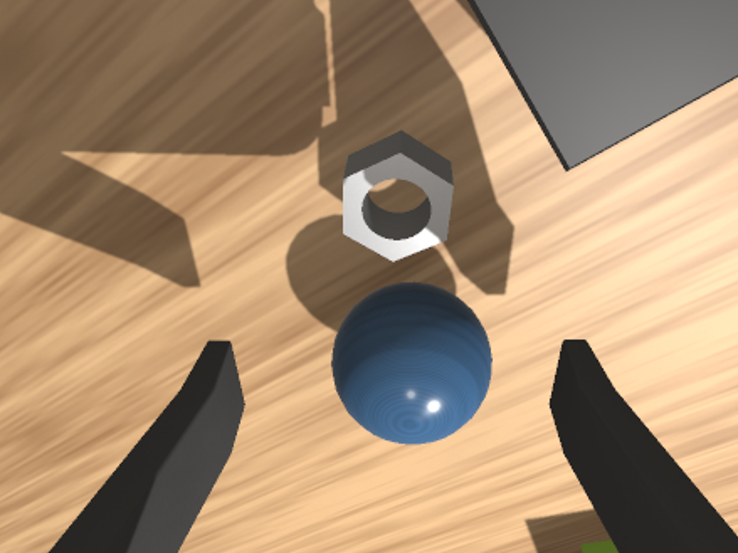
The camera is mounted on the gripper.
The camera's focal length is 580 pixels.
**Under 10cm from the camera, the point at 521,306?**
No.

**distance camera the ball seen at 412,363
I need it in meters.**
Estimated at 0.13m.

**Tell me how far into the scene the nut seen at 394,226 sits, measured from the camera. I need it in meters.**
0.15m from the camera.

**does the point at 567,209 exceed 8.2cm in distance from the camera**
Yes.

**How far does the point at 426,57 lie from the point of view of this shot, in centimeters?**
Close to 13cm.

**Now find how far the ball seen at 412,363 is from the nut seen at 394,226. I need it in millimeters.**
About 36mm.

